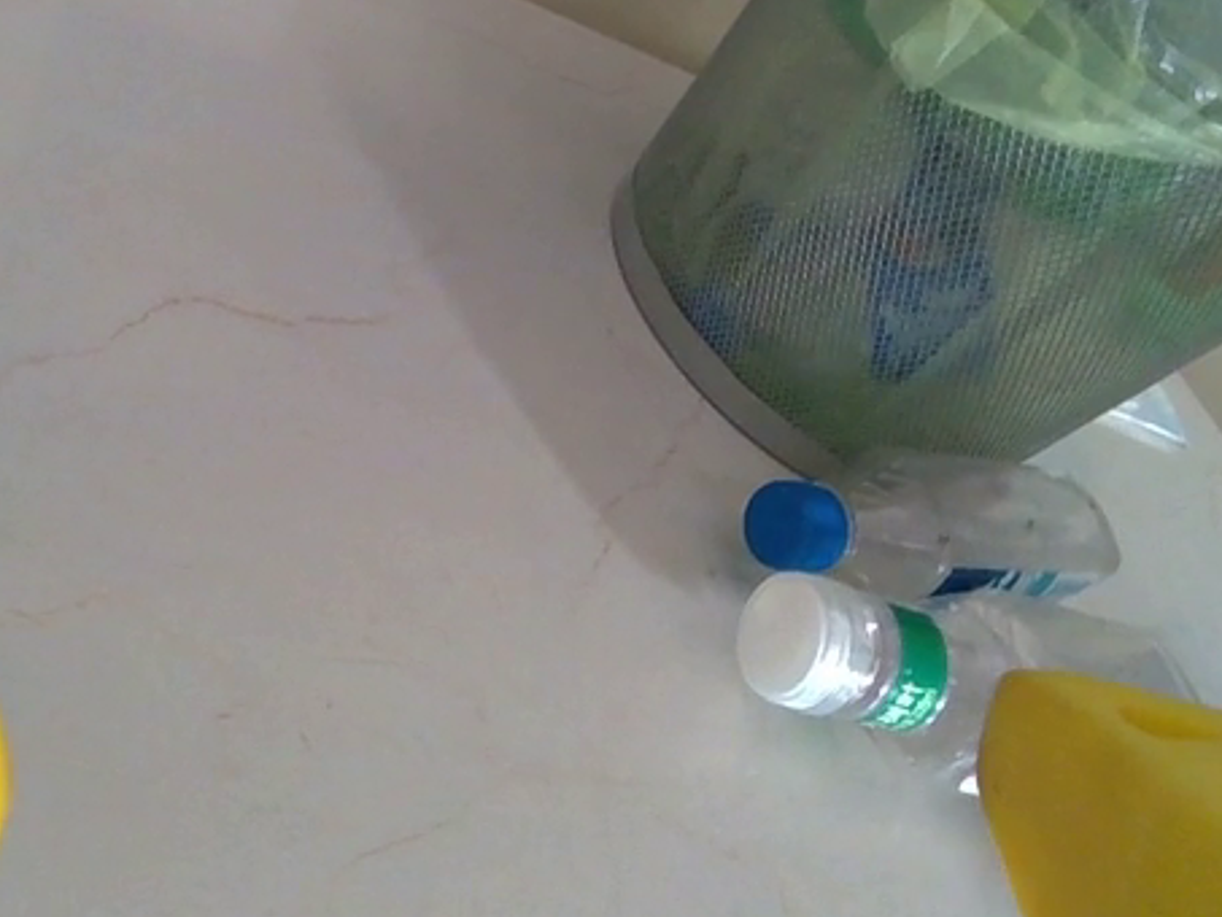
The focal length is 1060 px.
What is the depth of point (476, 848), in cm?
25.8
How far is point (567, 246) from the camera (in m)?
0.452
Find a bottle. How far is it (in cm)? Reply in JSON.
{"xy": [918, 527], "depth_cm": 35.8}
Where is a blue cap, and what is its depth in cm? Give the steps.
Location: (799, 524)
Edge pixels: (745, 525), (851, 525)
Span in pixels = 851 - 745 = 106 px
Real span: about 3.4 cm
Depth = focal length * real span / span in pixels = 1060 * 3.4 / 106 = 34.0 cm
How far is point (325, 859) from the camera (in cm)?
23.9
